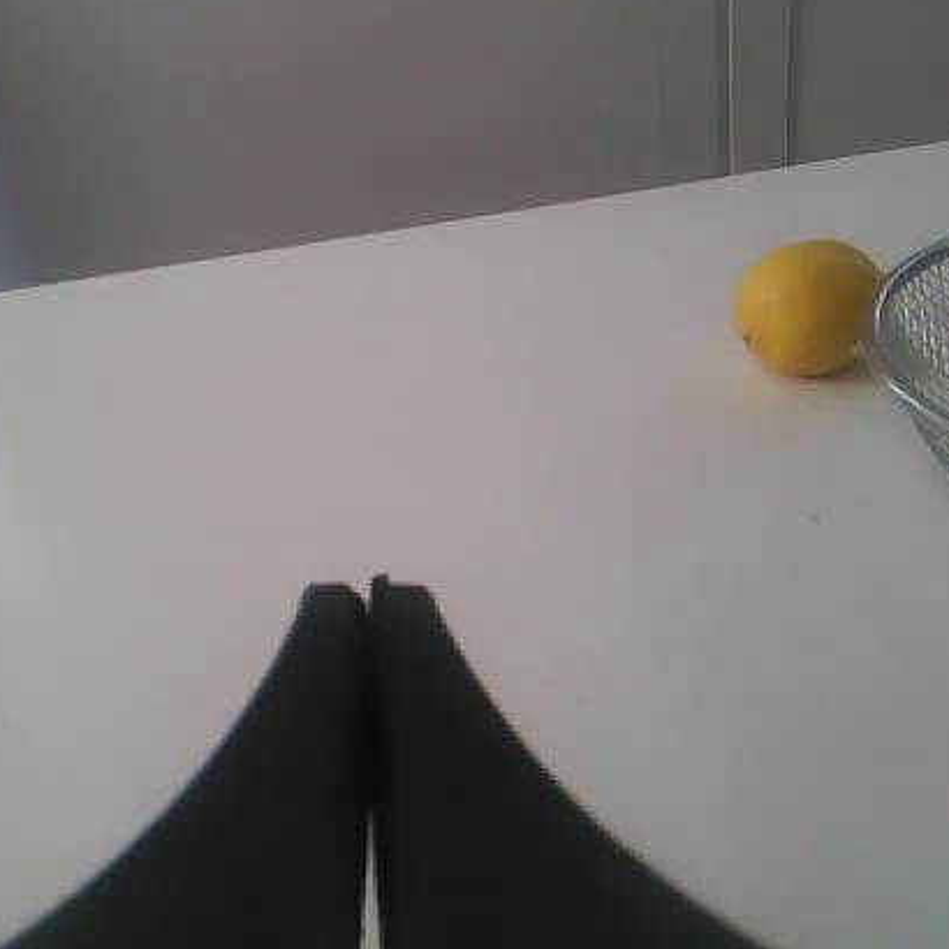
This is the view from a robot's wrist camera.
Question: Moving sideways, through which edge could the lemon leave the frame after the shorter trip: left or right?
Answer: Right.

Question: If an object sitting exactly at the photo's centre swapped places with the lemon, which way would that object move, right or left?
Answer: Right.

